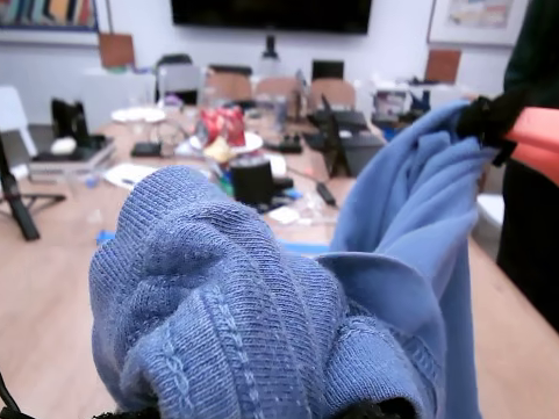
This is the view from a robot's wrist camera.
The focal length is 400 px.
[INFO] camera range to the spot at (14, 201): 88.0 cm.
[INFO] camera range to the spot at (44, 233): 85.4 cm.
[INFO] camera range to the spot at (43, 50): 349.9 cm.
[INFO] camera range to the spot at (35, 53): 351.7 cm.
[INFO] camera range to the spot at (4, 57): 353.4 cm.
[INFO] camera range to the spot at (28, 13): 335.5 cm.
